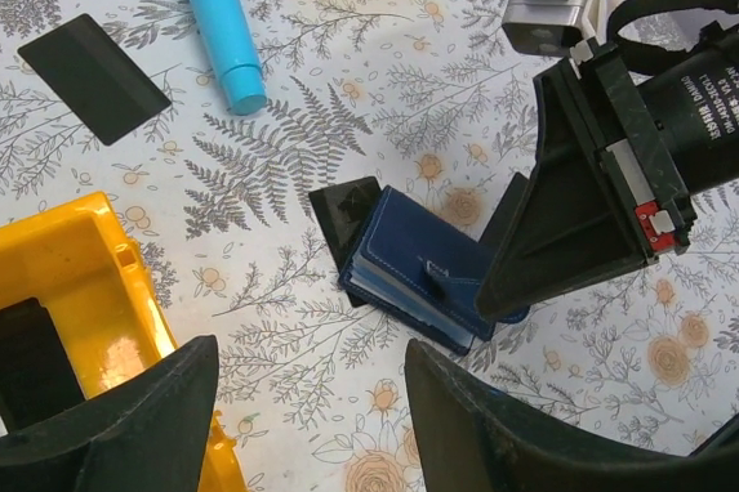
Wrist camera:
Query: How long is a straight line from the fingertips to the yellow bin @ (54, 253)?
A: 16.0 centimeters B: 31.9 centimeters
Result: A
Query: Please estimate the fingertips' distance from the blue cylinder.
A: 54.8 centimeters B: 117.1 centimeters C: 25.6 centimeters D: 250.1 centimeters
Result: C
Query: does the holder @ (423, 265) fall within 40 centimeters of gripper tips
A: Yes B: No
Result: A
